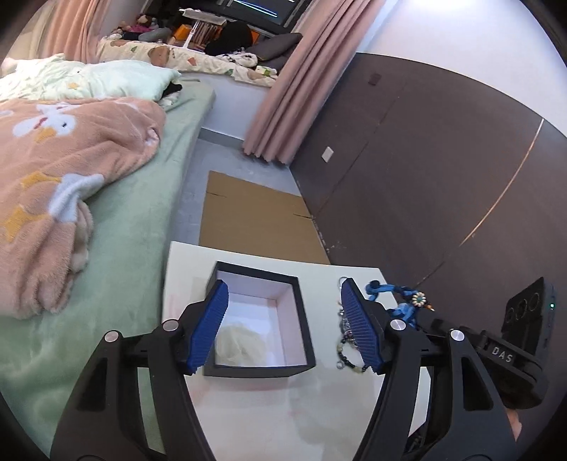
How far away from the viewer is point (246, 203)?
123.6 cm

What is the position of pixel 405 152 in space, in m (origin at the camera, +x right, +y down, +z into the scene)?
(0.562, -0.347, 0.857)

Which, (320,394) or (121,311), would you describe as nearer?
(121,311)

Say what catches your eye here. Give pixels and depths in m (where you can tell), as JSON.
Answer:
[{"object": "dark wall panel", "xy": [443, 159], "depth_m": 0.678}, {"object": "pink blanket", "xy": [71, 170]}, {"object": "green sheet", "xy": [141, 213], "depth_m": 0.295}, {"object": "white table", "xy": [247, 407], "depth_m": 0.172}, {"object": "black jewelry box", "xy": [302, 320], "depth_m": 0.236}]

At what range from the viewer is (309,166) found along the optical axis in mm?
1586

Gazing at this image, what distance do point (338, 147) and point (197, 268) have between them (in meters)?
1.276

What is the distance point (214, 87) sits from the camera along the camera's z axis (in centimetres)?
130.8

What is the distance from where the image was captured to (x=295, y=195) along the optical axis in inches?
62.05

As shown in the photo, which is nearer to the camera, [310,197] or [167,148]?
[167,148]

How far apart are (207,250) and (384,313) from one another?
0.270m

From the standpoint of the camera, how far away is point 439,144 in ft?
2.289

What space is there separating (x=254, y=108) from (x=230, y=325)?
5.402 feet

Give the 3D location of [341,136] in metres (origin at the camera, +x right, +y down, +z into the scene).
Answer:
(0.373, -0.595, 1.305)

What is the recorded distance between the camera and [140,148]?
0.372 metres

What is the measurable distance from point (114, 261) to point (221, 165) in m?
1.306

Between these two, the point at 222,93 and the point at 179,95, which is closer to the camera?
the point at 179,95

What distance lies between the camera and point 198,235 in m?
0.903

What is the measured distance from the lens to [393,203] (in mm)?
888
